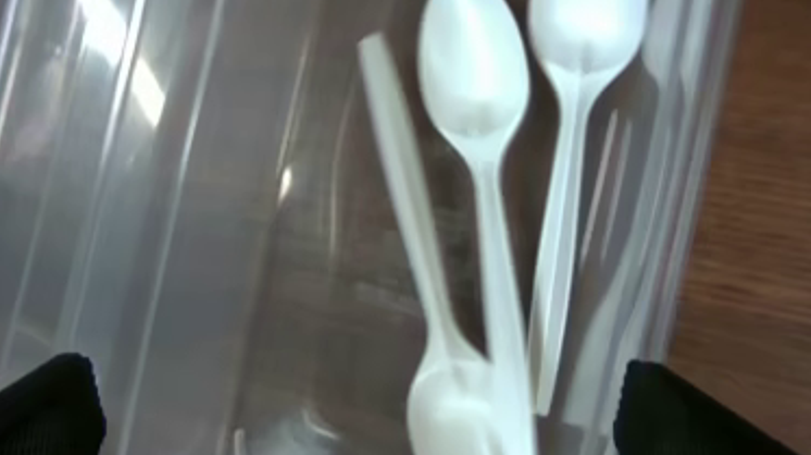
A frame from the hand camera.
For a straight-on approach to the white spoon at 588,7, what lateral and vertical repositioning does the gripper need first?

right by 2.9 inches and up by 0.5 inches

How much does the wrist need to advance for the fingertips to be even with the white spoon at 588,7?

6.0 inches

